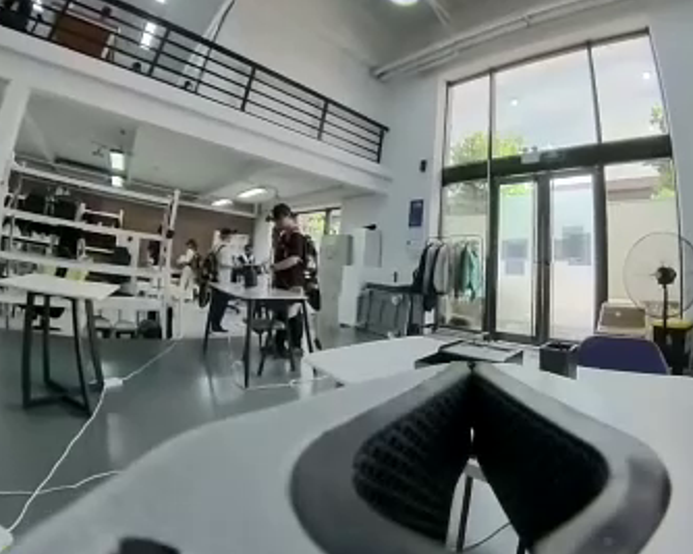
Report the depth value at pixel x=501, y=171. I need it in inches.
around 159.6 inches

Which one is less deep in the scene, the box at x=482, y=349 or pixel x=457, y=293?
the box at x=482, y=349

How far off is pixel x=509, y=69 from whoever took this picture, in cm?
around 393.0 centimeters

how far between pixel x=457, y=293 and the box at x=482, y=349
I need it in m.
around 3.300 meters

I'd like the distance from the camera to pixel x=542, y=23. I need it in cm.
around 305.8 centimeters

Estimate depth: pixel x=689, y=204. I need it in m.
around 1.943 meters

